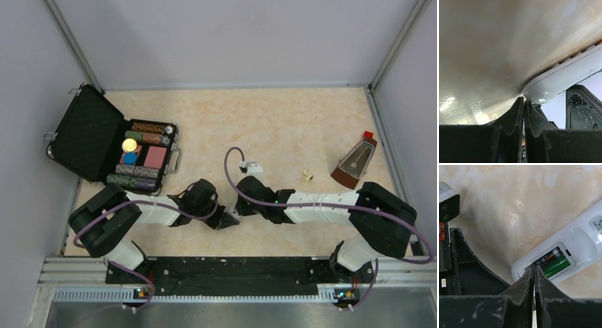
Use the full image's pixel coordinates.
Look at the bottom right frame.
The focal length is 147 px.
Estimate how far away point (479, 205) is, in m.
0.18
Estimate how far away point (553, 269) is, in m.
0.14
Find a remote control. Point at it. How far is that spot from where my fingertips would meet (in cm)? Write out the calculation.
Where the fingertips would meet: at (534, 267), depth ≈ 14.9 cm
Remote control: at (598, 236), depth ≈ 12.7 cm
Forward = object depth − fingertip depth = 12.7 − 14.9 = -2.2 cm
Right of the fingertips ≈ 5.6 cm
Down from the fingertips ≈ -3.0 cm
Straight-line distance = √(forward² + right² + down²) = √((-2.2)² + 5.6² + (-3.0)²) = 6.7 cm
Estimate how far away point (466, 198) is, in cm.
18.7
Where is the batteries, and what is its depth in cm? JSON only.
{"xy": [557, 262], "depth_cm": 14.1}
